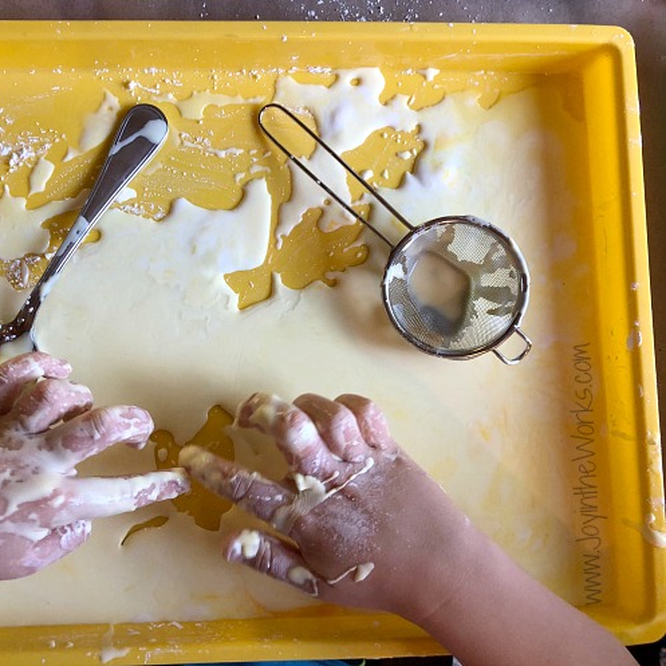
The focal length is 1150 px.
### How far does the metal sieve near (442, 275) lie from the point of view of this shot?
About 51.5cm.

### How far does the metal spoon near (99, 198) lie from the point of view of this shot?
About 50.8cm.

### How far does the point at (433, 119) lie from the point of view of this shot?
About 52.4cm.

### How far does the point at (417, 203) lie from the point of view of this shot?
About 52.0cm.

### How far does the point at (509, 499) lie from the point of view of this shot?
About 51.3cm.

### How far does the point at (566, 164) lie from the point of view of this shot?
About 52.5cm.

